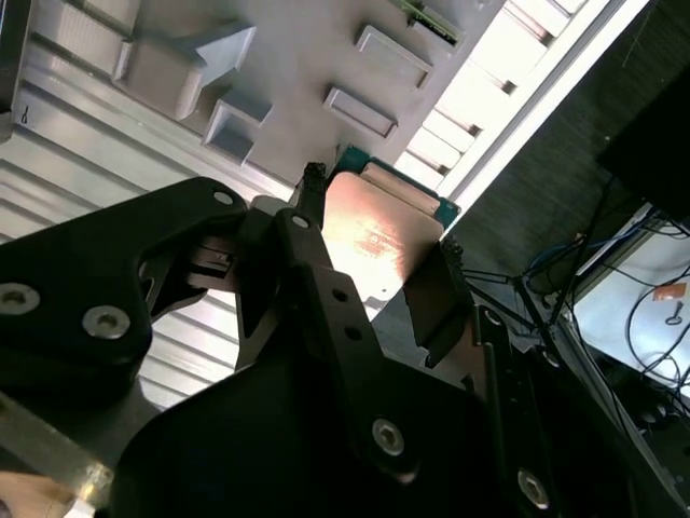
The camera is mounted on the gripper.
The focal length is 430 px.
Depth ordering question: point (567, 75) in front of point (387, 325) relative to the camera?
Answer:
Yes
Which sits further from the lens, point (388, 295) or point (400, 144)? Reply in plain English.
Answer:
Point (400, 144), it's more distant.
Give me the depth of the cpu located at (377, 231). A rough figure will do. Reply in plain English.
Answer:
Its depth is about 145 mm.
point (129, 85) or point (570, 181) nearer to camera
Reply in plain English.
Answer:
Point (129, 85), by the look of it.
